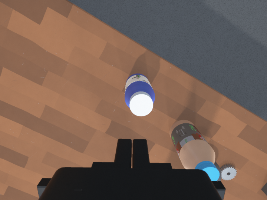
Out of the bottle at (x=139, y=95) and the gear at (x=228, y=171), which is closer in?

The bottle is the nearer one.

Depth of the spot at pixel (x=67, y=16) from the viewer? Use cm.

It's roughly 28.3 centimeters from the lens.

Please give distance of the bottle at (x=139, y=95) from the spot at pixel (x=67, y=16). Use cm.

It comes to 18.9 centimeters.

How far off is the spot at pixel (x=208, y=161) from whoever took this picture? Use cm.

Somewhere near 24.5 centimeters.

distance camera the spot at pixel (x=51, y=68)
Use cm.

The depth is 31.0 centimeters.

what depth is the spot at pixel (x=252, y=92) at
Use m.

Estimated at 1.015 meters.

